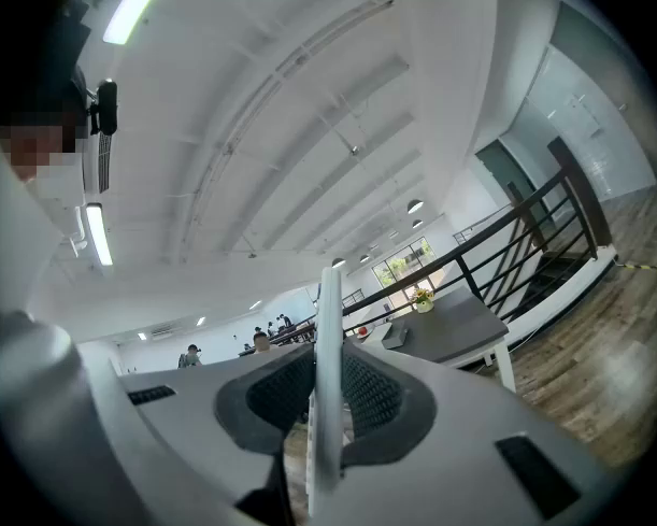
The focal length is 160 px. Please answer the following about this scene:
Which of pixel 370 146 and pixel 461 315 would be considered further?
pixel 370 146

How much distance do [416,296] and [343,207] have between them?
5.089 metres

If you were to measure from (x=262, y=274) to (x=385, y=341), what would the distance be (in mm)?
5596

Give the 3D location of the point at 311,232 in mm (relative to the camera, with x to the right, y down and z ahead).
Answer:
(-684, -1199, 6422)

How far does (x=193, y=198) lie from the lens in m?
2.181

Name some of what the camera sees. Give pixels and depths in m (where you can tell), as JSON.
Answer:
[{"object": "container", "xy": [394, 333], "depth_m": 0.941}, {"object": "remote", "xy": [327, 357]}]

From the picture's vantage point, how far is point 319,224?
6136 millimetres

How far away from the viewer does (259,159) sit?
2.560 meters

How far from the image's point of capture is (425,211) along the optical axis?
6.825 meters

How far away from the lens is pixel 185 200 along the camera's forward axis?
212.4 cm

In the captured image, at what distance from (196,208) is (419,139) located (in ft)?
19.068

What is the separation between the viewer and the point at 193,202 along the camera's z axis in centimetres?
225.1

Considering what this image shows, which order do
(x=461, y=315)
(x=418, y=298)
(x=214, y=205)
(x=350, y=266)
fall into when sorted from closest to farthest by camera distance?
(x=461, y=315), (x=418, y=298), (x=214, y=205), (x=350, y=266)

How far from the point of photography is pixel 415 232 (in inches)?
286.02

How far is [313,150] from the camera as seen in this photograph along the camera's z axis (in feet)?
9.079

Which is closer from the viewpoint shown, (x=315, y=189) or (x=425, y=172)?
(x=315, y=189)

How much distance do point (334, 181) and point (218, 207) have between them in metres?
2.885

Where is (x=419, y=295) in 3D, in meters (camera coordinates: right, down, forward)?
(0.710, 0.248, 1.158)
